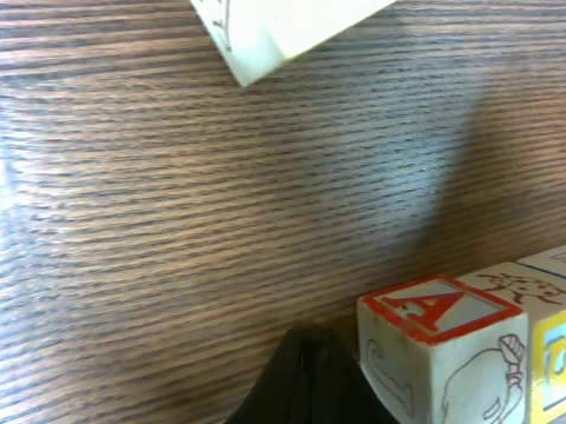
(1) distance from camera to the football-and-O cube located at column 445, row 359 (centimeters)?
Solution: 7.9 cm
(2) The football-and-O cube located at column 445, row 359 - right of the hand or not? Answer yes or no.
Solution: yes
